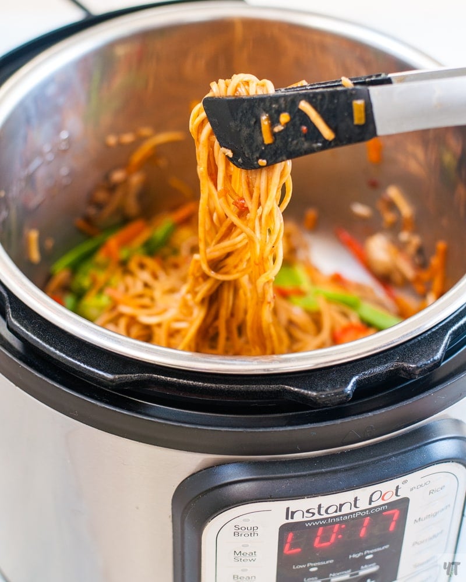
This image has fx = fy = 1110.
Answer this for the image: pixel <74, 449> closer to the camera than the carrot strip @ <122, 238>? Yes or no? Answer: Yes.
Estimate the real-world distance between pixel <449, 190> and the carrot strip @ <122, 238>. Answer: 0.179 m.
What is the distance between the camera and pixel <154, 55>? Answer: 0.564 m.
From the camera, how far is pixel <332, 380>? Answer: 0.404 m.
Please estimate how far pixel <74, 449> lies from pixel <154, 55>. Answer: 0.230 m.
